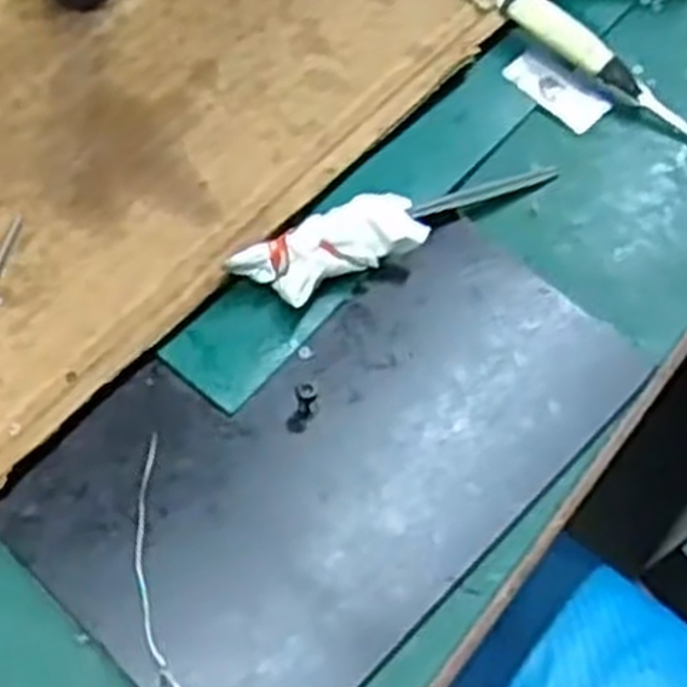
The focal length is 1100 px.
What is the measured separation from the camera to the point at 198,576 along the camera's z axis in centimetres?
32.3

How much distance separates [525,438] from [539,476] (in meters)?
0.013

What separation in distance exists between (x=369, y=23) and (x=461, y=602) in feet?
0.717

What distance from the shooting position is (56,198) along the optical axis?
14.72 inches

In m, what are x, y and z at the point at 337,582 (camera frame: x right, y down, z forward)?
(-0.002, 0.071, 0.328)

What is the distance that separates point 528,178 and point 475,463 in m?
0.115

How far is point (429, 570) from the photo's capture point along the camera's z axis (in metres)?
0.332

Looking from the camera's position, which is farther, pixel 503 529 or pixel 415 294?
pixel 415 294

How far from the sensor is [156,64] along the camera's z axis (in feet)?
1.326

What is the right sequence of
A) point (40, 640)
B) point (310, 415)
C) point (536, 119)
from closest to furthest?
point (40, 640) → point (310, 415) → point (536, 119)

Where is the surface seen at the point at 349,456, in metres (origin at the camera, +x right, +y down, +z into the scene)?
(0.002, 0.036, 0.348)

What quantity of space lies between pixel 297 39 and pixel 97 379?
15.7 cm

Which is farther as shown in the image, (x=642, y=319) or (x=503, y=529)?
(x=642, y=319)

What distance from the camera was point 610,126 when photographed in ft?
1.387

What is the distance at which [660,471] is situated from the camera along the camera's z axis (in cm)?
116.1

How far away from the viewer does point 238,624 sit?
318mm

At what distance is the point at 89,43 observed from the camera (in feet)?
1.337

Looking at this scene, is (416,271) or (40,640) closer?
(40,640)

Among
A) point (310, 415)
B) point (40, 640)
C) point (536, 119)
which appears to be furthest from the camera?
point (536, 119)

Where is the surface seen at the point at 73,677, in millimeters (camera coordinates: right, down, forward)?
(-77, 96, 309)

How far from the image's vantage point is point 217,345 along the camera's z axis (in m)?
0.357

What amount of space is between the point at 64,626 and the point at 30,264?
12.0 cm

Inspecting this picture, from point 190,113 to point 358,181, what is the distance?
0.066 meters
